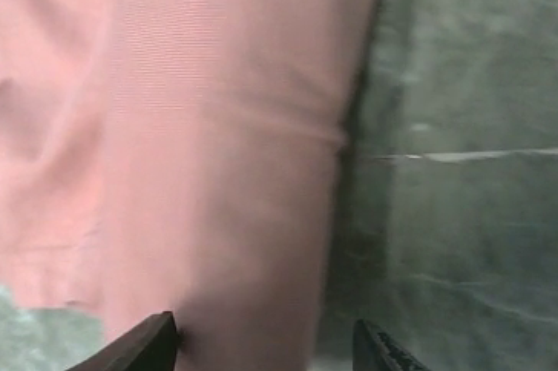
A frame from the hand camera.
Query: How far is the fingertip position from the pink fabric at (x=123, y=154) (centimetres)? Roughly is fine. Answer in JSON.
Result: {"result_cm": 6}
